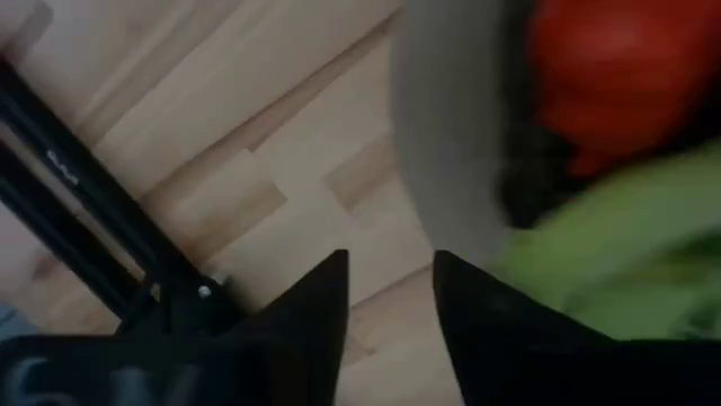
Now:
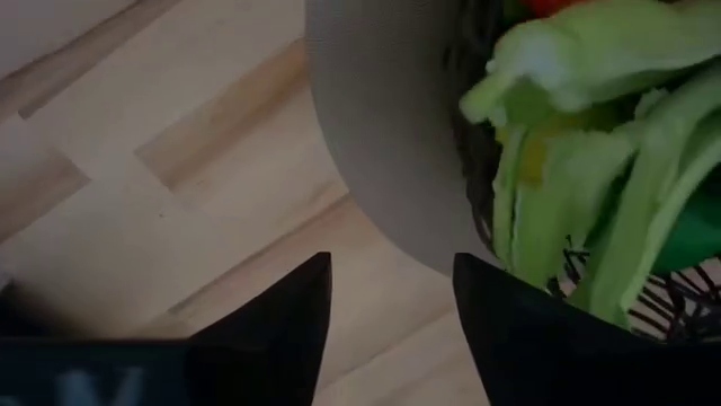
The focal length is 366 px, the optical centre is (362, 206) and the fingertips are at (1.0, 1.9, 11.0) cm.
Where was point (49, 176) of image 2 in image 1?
[260, 196]
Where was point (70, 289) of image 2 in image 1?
[266, 285]
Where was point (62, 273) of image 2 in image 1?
[262, 272]
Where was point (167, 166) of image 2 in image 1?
[346, 191]
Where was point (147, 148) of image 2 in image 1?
[331, 175]
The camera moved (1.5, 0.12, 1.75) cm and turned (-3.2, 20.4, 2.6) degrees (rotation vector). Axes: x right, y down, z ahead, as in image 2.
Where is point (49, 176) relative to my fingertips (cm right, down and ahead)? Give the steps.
Match in image 1: (260, 196)
Lens distortion: too large to triangulate
Depth by eye ≈ 19.6 cm
Right of the camera ≈ -17.1 cm
Down from the camera ≈ -1.6 cm
From the fingertips = (right, down, depth) - fingertips = (-17.1, -1.6, 19.6) - (1.0, 1.9, 11.0) = (-18.1, -3.5, 8.6) cm
If I closed now, would that point be between the fingertips? no
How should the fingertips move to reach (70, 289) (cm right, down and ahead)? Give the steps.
Match in image 1: (266, 285)
Lens distortion: too large to triangulate
Depth by eye ≈ 22.5 cm
Right of the camera ≈ -18.3 cm
Down from the camera ≈ 5.2 cm
From the fingertips = (right, down, depth) - fingertips = (-18.3, 5.2, 22.5) - (1.0, 1.9, 11.0) = (-19.3, 3.3, 11.5) cm
If I closed now, would that point be between the fingertips? no
